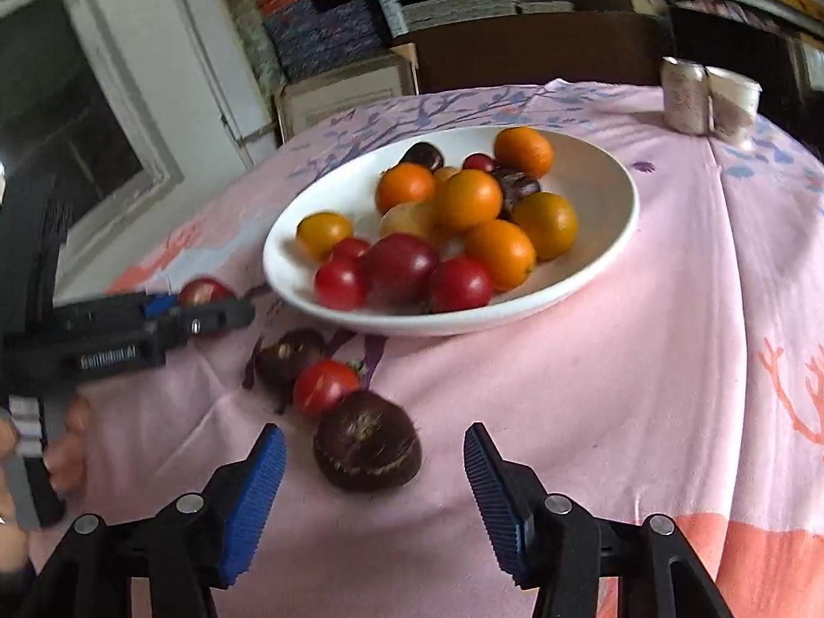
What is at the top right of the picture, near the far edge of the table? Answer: There are two small cup-like or can-like containers standing side by side.
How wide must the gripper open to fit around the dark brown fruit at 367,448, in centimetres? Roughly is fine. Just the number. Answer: 4
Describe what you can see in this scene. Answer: A table with a patterned pink cloth holds a wide white dish filled with orange, red and dark round fruit or vegetables. A few more red and dark ones lie on the cloth in front of the dish, close to a black gripper with blue pads. Another black gripper comes in from the left, with someone's hand beside it.
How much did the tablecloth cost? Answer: I can't tell what the tablecloth cost from a photo.
